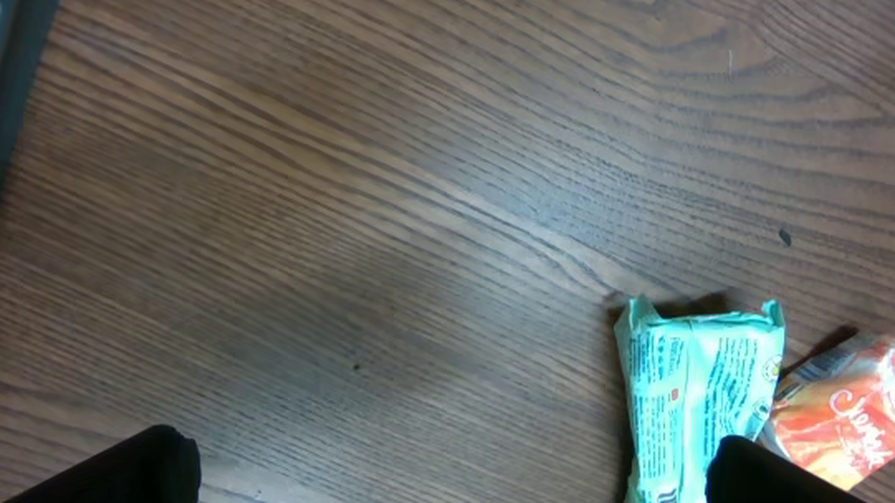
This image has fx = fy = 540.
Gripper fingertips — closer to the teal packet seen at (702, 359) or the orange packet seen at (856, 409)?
The teal packet.
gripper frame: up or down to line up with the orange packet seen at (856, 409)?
Down.
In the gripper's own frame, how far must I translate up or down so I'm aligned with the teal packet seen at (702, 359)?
6.5 cm down.
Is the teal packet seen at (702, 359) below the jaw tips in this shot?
No.
